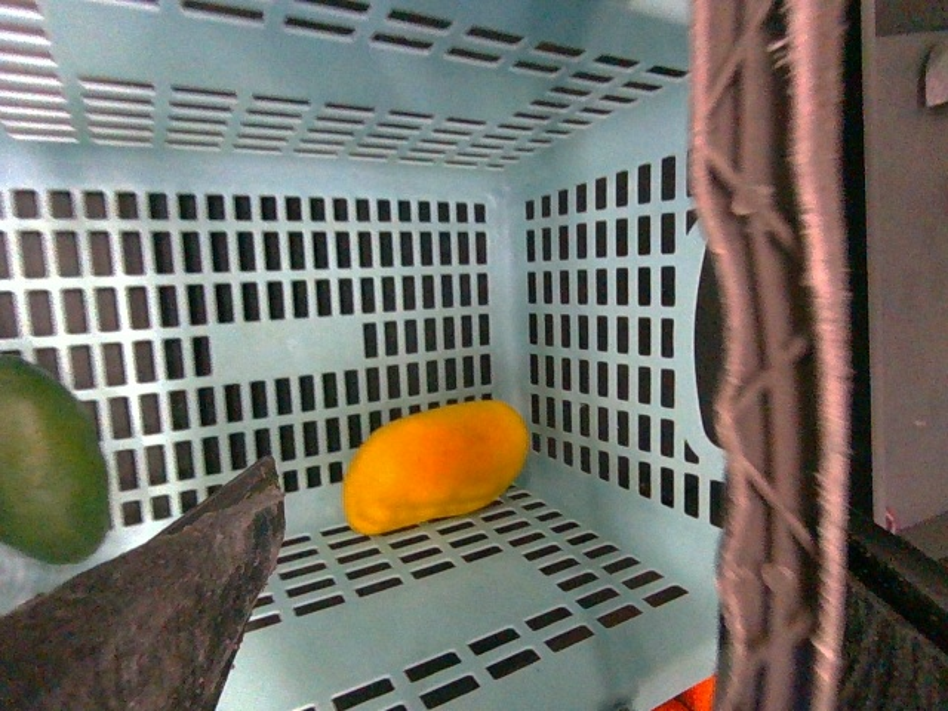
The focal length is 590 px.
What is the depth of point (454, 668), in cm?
24.7
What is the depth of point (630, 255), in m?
0.33
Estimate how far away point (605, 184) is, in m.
0.33
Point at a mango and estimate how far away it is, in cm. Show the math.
Pixel: (442, 462)
Edges: (343, 486), (526, 443)
Size in pixels = sqrt((526 - 343)**2 + (486 - 443)**2) = 188 px
True size ~ 11.3 cm
Depth = focal length * true size / size in pixels = 590 * 11.3 / 188 = 35.5 cm
